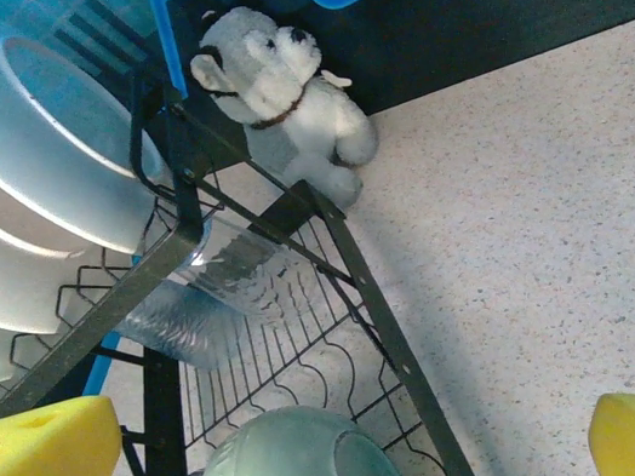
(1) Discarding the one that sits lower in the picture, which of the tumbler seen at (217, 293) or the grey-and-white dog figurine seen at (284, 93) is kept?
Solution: the grey-and-white dog figurine
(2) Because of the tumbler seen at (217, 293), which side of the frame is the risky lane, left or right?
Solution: left
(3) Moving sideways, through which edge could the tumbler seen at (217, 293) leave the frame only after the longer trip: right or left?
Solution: right
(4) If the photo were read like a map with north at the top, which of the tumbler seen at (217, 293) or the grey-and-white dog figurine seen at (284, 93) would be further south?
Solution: the tumbler
